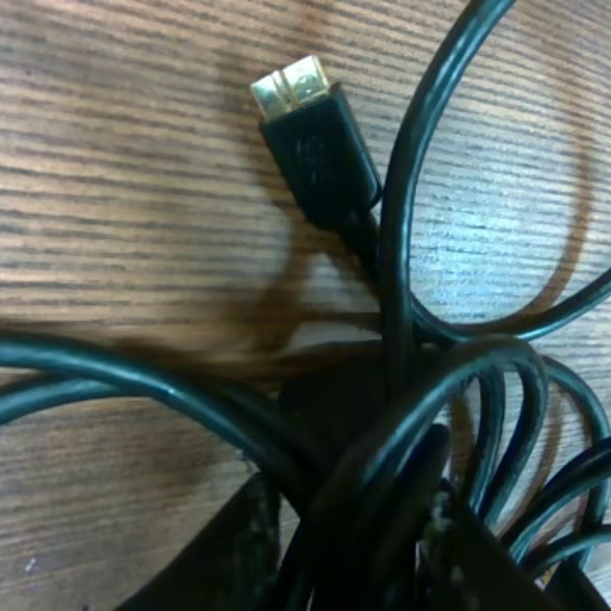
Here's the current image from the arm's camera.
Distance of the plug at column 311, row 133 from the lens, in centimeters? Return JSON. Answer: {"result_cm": 9.1}
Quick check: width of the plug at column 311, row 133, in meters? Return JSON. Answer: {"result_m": 0.015}
